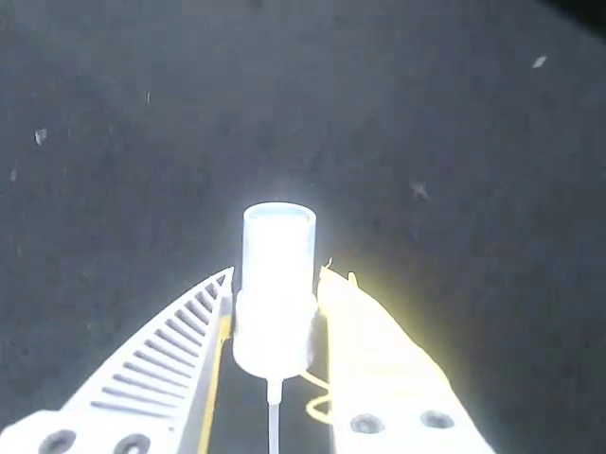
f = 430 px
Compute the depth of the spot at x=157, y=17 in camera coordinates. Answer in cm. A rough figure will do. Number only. 31
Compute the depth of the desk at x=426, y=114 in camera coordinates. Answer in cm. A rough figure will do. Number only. 29
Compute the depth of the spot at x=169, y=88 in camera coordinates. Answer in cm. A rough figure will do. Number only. 29
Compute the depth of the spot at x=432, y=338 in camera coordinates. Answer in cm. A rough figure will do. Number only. 24
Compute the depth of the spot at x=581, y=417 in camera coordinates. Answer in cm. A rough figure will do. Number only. 23
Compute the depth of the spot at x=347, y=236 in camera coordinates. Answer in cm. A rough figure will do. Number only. 26
